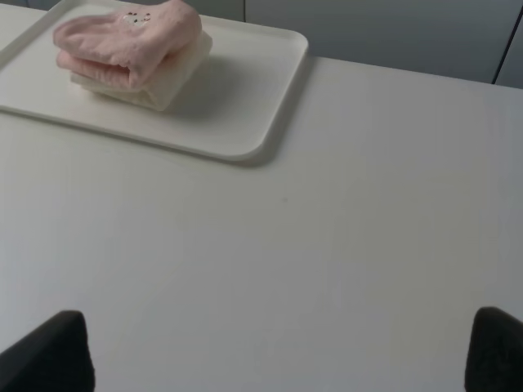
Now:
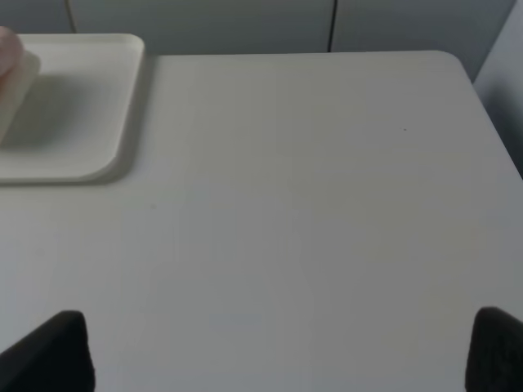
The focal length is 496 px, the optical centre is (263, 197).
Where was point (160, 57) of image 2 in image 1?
[320, 59]
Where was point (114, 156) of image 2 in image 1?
[261, 144]
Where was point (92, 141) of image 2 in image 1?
[243, 126]
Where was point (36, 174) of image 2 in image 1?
[189, 145]
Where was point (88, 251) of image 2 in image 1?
[221, 226]
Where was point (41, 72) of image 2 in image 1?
[211, 52]
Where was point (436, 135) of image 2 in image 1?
out of view
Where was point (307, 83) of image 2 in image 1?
[466, 111]
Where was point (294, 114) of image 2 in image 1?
[446, 140]
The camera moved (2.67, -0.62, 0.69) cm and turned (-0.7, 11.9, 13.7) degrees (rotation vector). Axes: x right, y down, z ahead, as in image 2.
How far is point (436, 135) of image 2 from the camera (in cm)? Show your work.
In image 1: out of view, so can't triangulate
Estimated depth ~ 54.9 cm
